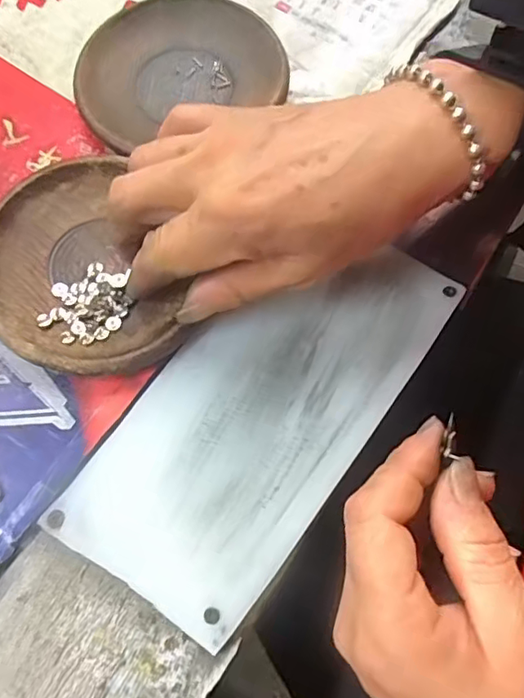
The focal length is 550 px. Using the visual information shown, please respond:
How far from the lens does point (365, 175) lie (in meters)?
0.20

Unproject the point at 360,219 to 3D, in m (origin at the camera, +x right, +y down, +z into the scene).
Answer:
(0.036, -0.048, 0.204)

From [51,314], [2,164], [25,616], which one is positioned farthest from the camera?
[2,164]

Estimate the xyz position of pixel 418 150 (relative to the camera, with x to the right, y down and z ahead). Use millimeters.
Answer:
(56, -71, 200)

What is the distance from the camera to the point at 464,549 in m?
0.18

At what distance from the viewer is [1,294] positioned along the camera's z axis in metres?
0.26

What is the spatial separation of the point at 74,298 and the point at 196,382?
0.07 m

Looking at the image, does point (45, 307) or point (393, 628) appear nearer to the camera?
point (393, 628)

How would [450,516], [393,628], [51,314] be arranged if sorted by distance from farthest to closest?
[51,314], [450,516], [393,628]

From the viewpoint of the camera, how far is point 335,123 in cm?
20.4

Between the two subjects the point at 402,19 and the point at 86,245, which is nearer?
the point at 86,245

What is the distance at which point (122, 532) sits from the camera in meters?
0.23

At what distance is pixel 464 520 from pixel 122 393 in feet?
0.49

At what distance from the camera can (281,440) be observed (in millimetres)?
244

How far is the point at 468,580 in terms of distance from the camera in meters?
0.18

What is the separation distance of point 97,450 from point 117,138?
0.16m

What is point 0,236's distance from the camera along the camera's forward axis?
0.27 meters

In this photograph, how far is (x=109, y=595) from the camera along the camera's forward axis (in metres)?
0.23

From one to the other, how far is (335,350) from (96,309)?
0.11 m

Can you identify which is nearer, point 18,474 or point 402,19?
point 18,474

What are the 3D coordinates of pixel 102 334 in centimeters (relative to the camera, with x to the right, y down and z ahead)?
(-7.4, -0.7, 25.8)

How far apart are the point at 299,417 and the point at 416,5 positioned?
26.6 centimetres

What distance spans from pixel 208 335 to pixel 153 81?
0.16m
